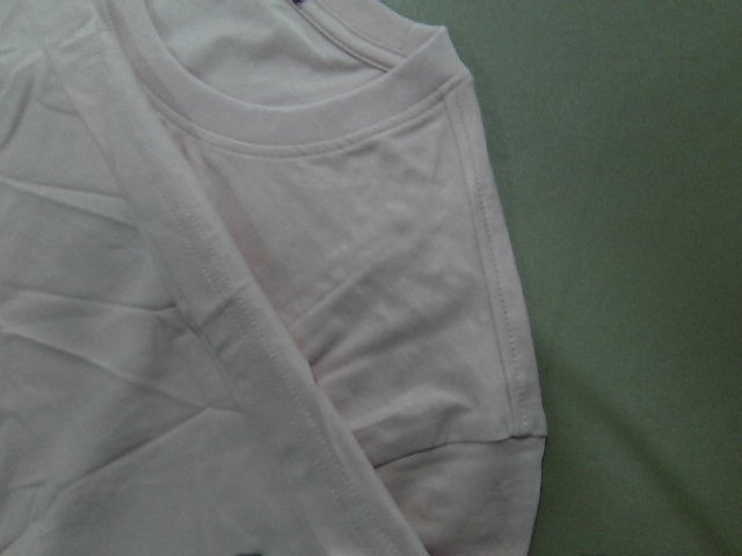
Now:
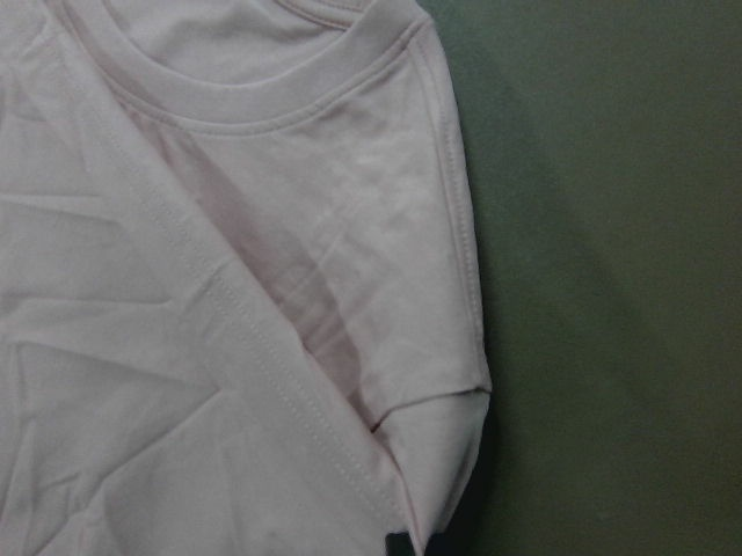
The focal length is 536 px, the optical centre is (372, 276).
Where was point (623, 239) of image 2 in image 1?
out of view
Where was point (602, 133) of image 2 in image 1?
out of view
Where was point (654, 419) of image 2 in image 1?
out of view
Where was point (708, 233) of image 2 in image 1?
out of view
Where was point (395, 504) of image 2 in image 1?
out of view
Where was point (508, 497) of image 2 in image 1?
out of view
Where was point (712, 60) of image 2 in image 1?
out of view
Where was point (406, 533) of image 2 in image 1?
out of view
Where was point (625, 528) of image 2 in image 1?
out of view
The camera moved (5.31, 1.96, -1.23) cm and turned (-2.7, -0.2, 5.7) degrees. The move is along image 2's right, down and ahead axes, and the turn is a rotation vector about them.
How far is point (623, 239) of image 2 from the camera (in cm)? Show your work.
In image 1: out of view, so can't triangulate
Depth by eye ≈ 19.1 cm
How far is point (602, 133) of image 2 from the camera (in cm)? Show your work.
In image 1: out of view, so can't triangulate
Depth by eye ≈ 19.5 cm
